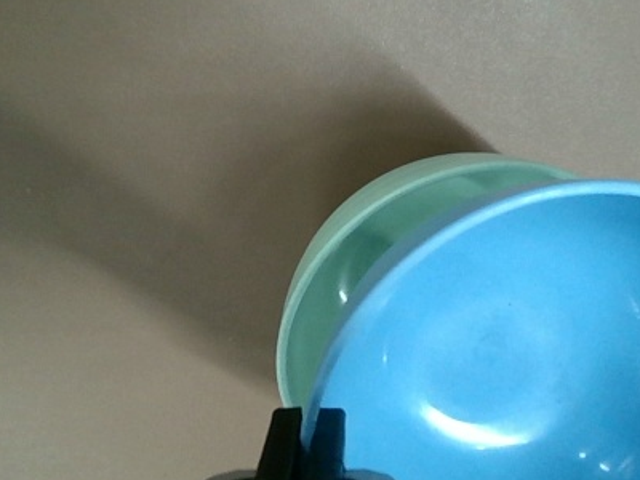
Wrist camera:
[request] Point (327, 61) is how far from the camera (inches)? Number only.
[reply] 8.5
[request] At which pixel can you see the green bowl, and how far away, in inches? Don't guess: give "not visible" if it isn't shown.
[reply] (351, 260), 8.9in
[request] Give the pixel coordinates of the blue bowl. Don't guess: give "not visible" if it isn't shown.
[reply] (581, 348)
